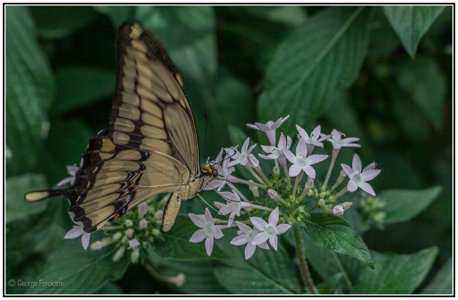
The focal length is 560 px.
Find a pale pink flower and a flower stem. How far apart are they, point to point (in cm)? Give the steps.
Pale pink flower: at (205, 231), depth ≈ 19.3 cm
Flower stem: at (303, 262), depth ≈ 20.7 cm
Offset across the image ≈ 3.8 cm
Depth offset = 20.7 - 19.3 = 1.4 cm
Distance = √(offset across the image² + depth offset²) = √(3.8² + 1.4²) = 4.0 cm
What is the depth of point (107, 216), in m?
0.200
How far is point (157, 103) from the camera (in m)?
0.197
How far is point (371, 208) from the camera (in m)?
0.252
